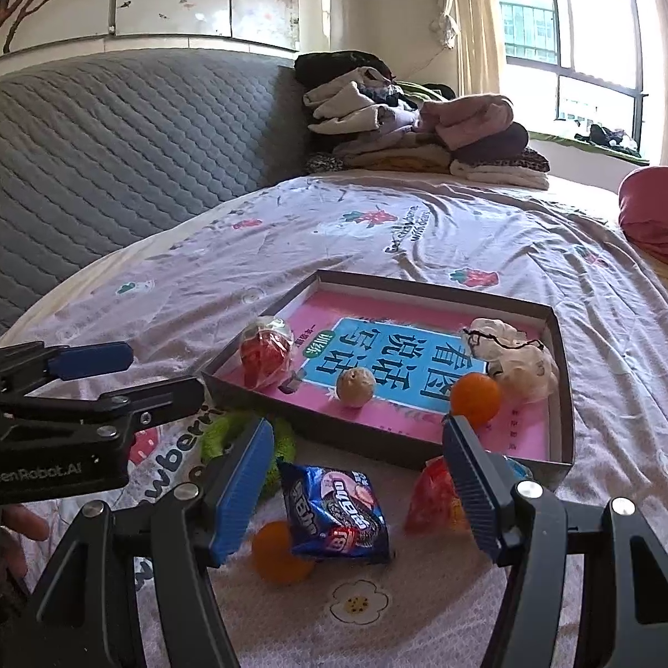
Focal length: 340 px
Input: Compared to 0.02 m, is the small toy near column 356, row 386 wider?
Output: Yes.
Input: What's the camera depth reading for the small toy near column 356, row 386? (Unit: m) Round it.
Output: 0.26 m.
Input: Is the orange near column 475, row 396 or is the blue snack packet near column 334, row 514 the farther one from the camera?
Output: The orange.
